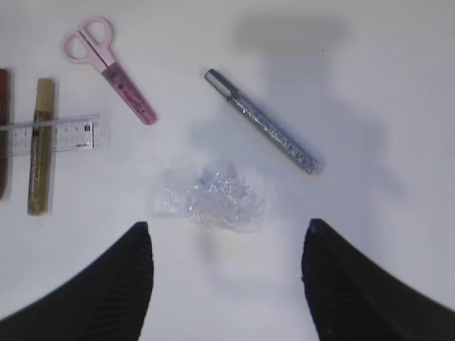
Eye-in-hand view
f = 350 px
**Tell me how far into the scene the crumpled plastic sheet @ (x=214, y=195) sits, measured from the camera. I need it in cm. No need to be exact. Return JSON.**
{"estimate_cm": 31}

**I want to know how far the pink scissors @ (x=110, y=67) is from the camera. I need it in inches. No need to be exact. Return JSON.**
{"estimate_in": 13}

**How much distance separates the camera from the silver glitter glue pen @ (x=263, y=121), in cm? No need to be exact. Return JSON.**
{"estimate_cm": 30}

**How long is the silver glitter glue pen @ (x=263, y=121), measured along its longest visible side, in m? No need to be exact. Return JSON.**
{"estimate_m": 0.13}

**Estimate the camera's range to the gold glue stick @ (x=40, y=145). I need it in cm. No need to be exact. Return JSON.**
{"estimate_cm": 32}

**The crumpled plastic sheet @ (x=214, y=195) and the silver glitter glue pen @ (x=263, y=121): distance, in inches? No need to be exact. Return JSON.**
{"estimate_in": 3}

